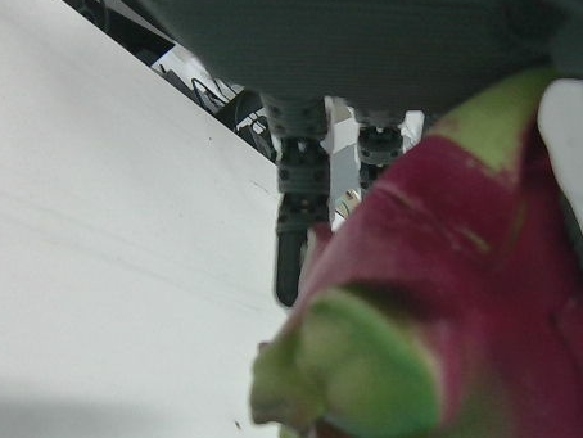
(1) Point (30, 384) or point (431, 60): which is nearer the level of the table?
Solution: point (30, 384)
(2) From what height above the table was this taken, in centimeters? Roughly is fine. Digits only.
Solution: 23
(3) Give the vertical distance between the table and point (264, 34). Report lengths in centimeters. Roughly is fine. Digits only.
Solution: 22
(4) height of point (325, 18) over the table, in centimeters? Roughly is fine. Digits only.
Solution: 23
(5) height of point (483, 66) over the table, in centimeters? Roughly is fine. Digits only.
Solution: 24
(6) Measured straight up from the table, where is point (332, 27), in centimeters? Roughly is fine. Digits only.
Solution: 23
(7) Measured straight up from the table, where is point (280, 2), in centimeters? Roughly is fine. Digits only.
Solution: 22
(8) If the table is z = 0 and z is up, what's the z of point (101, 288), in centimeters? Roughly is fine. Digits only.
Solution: 0
